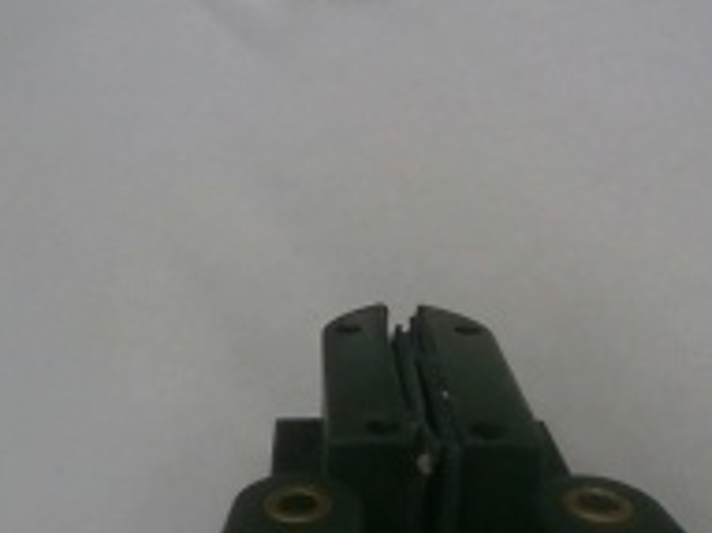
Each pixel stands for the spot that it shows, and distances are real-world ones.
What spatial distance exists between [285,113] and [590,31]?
0.266 feet

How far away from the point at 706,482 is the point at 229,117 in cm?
13.2

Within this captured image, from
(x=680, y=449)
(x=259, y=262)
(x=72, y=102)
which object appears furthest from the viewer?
(x=72, y=102)

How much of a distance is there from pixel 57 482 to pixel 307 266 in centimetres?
6.6

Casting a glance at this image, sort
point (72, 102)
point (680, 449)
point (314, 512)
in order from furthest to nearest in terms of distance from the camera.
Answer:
point (72, 102)
point (680, 449)
point (314, 512)

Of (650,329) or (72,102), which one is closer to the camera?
(650,329)

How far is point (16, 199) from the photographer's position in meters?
0.186

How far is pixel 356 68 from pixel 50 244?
0.283 ft

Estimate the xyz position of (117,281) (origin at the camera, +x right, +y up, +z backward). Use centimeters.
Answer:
(-5.1, -0.3, -17.3)

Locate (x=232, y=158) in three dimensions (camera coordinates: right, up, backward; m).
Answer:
(-0.029, 0.025, -0.192)

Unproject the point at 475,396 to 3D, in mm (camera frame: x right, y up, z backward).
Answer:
(12, -14, -84)

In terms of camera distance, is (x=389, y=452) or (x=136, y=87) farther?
(x=136, y=87)

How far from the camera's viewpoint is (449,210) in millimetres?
181

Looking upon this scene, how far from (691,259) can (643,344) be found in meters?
0.024

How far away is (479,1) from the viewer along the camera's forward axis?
8.70 inches

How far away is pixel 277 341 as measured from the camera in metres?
0.163

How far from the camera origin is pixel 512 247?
175 mm

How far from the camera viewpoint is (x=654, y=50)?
20.9 centimetres

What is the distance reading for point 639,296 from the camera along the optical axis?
16.8cm

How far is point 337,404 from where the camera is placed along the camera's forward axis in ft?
0.277

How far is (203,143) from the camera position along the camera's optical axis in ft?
0.639

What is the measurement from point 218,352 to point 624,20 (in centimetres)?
13.6

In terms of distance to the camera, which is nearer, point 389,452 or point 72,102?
point 389,452
